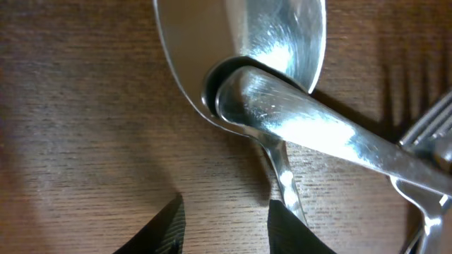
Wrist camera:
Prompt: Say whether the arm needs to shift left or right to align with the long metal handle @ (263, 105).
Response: right

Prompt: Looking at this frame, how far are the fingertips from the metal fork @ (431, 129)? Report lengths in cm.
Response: 8.6

